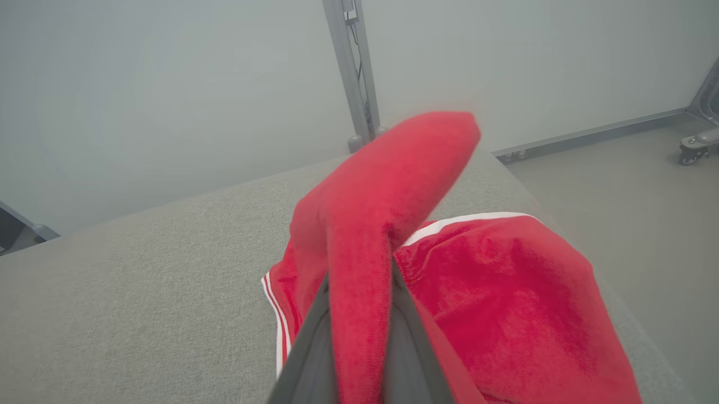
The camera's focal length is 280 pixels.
Question: the spot at pixel x=72, y=264 further than 9 inches from cam
Answer: Yes

Question: In this picture, how far from the camera is the spot at pixel x=187, y=303 (inches)?
Answer: 10.4 inches

Question: From the camera, how far is the spot at pixel x=207, y=26 (inches)?
Answer: 19.3 inches

Question: Of the two, the spot at pixel x=213, y=176 and the spot at pixel x=451, y=23, which is closest to the camera?
Answer: The spot at pixel x=451, y=23

Question: distance camera the spot at pixel x=182, y=292
Give it in inches.
Answer: 10.8 inches

Question: Let me check the distance from the spot at pixel x=207, y=26 to the spot at pixel x=72, y=264. Give it in inches.
Answer: 17.3 inches

Question: The spot at pixel x=592, y=36 is how far from the camera (inches)?
Answer: 22.3 inches

